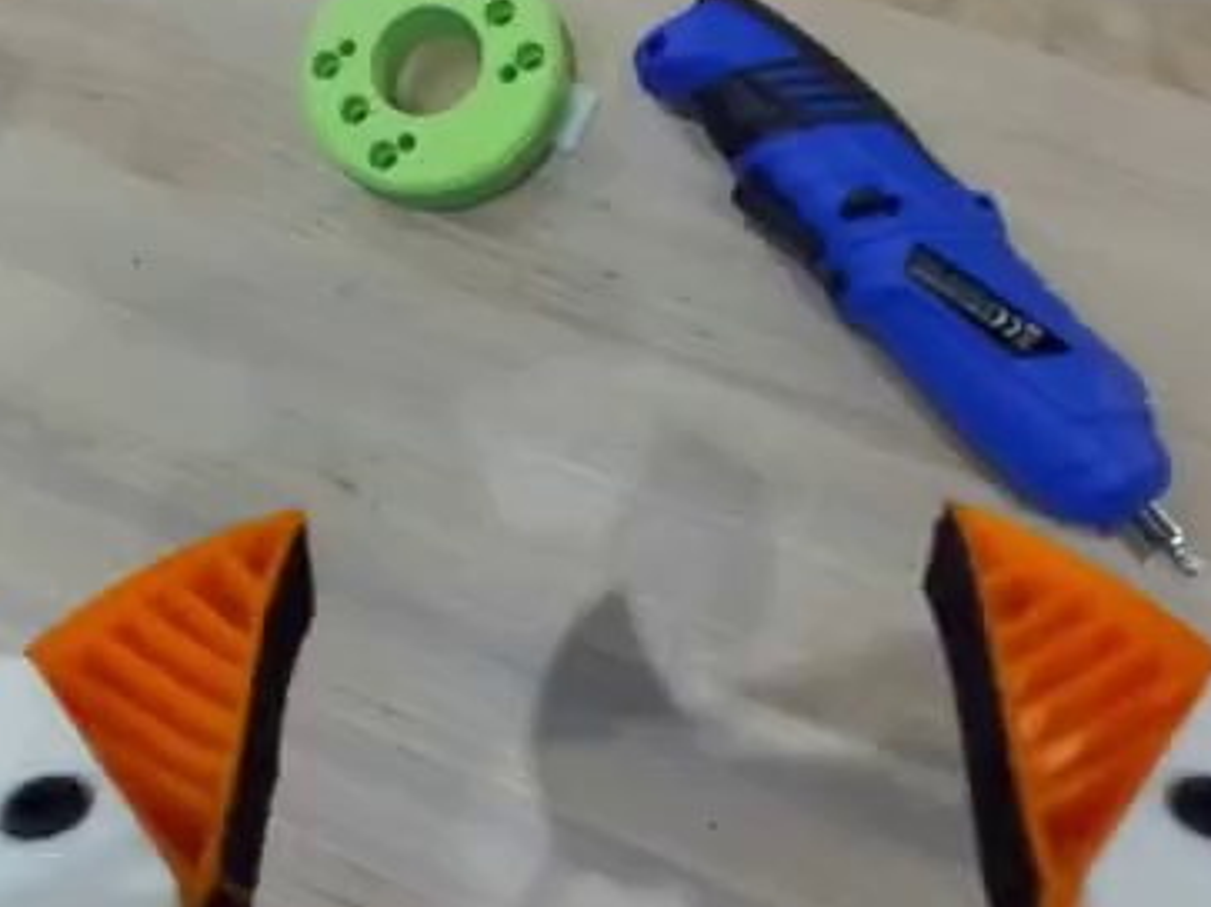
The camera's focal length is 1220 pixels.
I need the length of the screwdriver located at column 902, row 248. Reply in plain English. I'd put the screwdriver located at column 902, row 248 at 22.3 cm.
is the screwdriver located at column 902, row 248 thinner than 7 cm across Yes.
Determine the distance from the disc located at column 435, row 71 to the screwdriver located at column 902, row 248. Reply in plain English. I'd say 17.6 cm.
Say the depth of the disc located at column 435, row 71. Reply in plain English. I'd estimate 41.8 cm.
